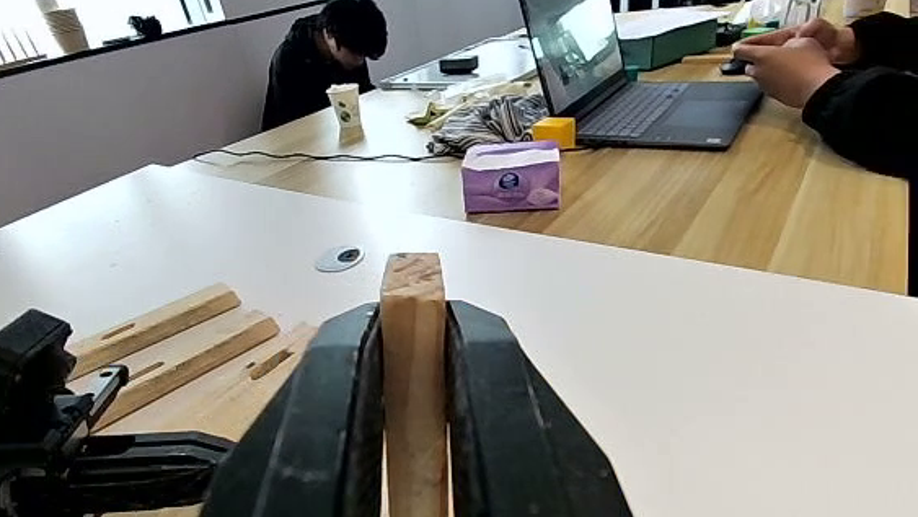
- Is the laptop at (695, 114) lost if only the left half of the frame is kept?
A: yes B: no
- A
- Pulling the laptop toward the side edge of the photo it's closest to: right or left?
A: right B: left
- A
